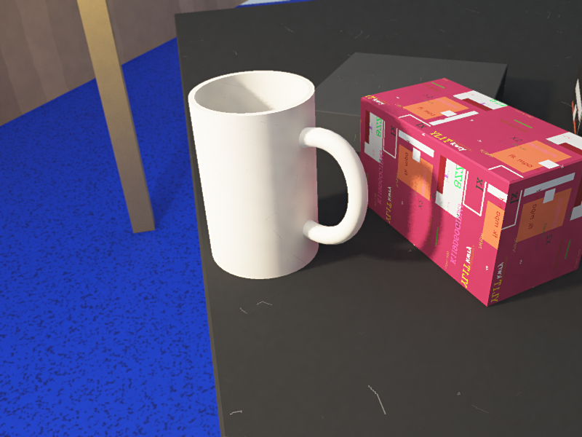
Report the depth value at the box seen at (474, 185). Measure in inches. 10.8
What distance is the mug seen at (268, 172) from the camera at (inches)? 11.2
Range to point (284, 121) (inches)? 10.8
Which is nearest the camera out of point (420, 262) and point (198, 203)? point (420, 262)
